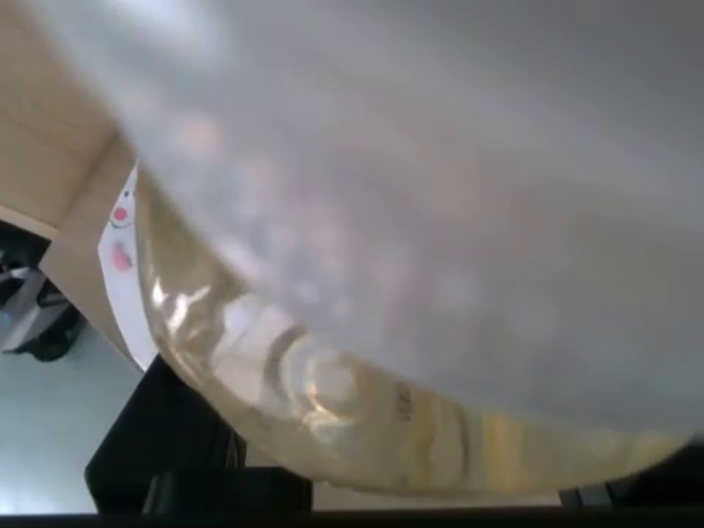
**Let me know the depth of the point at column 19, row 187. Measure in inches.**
Depth: 27.2in.

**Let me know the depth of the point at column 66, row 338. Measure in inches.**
Depth: 71.7in.

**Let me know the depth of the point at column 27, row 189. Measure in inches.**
Depth: 27.5in.

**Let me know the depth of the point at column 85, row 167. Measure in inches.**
Depth: 29.2in.

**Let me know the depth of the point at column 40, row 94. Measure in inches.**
Depth: 26.0in.

